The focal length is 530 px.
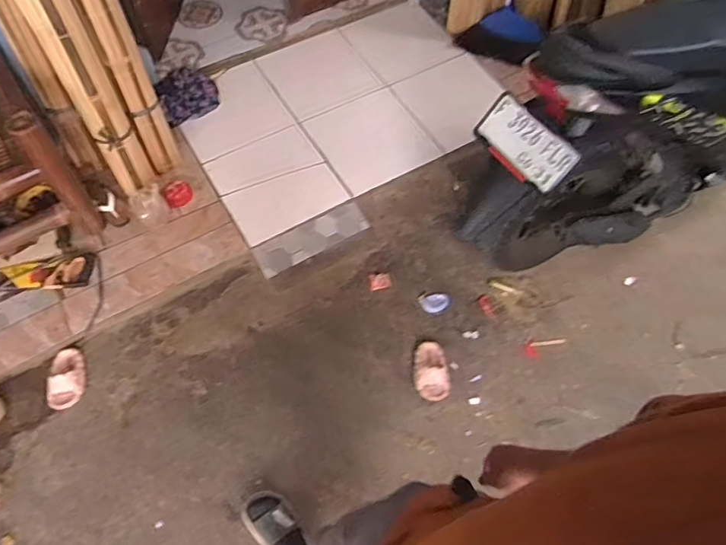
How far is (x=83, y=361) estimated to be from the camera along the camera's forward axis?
1615 millimetres

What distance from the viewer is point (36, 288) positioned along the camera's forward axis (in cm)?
171.4

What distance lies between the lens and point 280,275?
72.70 inches

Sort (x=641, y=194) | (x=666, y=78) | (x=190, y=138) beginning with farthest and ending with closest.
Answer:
(x=190, y=138) → (x=641, y=194) → (x=666, y=78)

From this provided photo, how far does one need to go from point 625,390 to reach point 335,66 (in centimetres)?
169.0

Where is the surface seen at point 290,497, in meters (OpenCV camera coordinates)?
(-0.206, 0.637, 1.498)

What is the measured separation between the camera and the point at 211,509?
146.1cm

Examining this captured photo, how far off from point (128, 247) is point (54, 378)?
0.48 meters

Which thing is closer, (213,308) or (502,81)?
(213,308)

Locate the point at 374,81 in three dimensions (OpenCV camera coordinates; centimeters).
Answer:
(4.5, -80.2, 224.1)

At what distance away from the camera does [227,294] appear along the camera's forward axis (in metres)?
1.79

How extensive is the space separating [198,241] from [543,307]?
1.21 m

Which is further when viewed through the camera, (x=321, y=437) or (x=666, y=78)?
(x=321, y=437)

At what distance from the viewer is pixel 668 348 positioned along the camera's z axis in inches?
68.51

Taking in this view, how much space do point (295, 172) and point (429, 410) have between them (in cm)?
96.0

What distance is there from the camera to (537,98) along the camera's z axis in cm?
131.8

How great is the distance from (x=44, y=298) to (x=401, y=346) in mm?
1181

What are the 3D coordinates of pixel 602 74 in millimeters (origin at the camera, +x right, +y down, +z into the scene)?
(537, -444, 1222)

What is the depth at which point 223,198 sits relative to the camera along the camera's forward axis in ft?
6.16

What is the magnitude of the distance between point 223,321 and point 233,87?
1042 mm

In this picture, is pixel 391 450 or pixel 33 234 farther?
pixel 33 234

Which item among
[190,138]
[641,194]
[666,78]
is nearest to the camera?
[666,78]

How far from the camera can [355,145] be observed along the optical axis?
2137 mm
